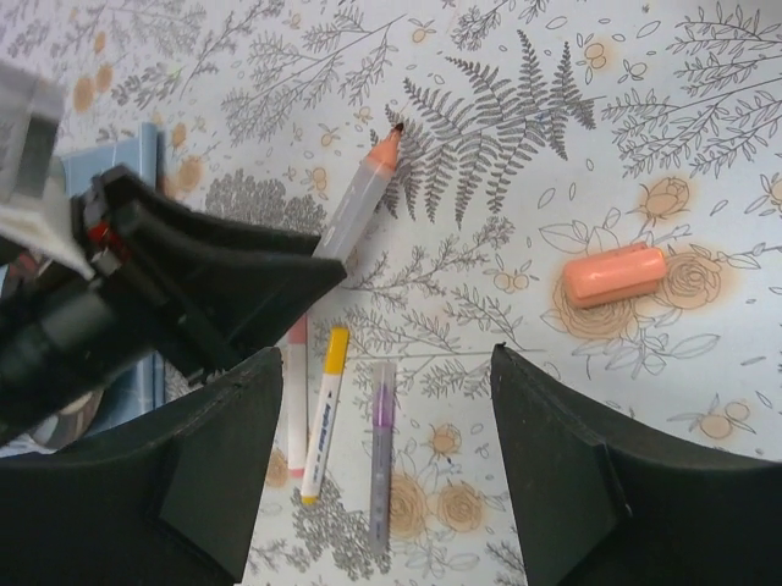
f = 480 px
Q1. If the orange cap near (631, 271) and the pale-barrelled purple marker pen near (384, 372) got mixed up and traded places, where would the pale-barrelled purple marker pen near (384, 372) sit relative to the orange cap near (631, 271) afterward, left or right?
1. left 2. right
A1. 2

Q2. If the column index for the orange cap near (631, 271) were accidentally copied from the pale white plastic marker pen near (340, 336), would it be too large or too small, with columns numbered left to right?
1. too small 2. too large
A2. 1

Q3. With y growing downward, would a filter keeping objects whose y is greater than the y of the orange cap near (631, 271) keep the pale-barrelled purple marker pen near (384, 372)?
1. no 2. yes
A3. 2

